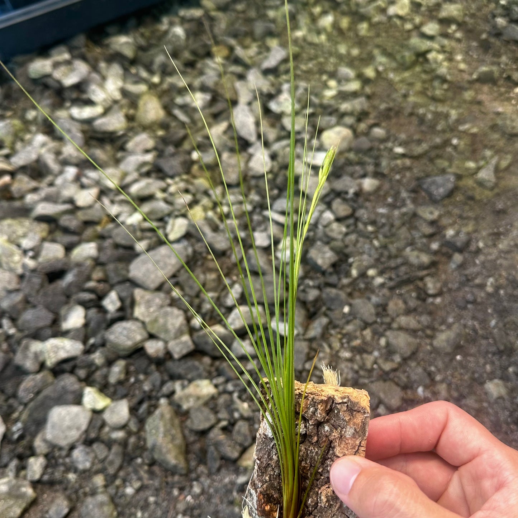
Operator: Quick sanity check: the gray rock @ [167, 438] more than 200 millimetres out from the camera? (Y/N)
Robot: Y
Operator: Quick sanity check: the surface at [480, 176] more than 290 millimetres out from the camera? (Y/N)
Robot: Y
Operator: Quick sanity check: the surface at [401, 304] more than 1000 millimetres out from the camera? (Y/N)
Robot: N
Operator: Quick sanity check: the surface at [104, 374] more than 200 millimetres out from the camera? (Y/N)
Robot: Y
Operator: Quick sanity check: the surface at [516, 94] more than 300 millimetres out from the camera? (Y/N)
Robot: Y
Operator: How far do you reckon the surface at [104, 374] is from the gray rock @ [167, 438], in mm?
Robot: 59 millimetres
